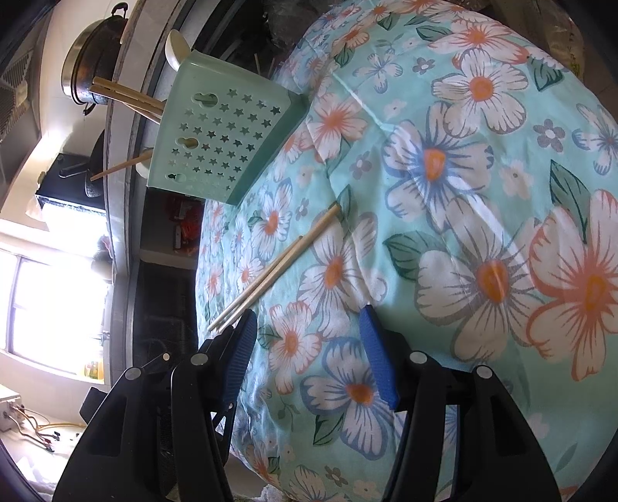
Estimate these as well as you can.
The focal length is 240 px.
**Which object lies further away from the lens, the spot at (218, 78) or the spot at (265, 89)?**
spot at (265, 89)

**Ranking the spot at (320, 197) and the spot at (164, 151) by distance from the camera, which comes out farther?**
spot at (164, 151)

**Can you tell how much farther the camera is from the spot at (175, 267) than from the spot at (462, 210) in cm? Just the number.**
92.3

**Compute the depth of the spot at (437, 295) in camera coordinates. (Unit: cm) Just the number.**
9.3

